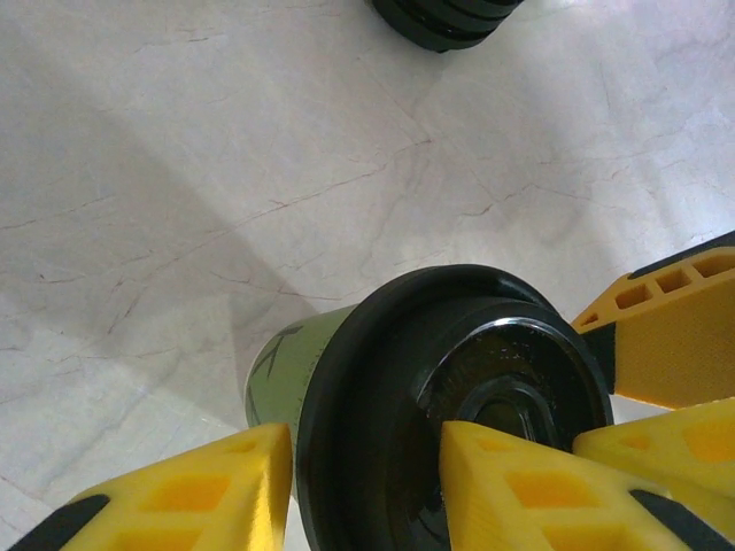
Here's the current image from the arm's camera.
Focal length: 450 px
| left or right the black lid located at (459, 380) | Right |
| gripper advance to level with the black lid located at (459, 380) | 0.7 centimeters |
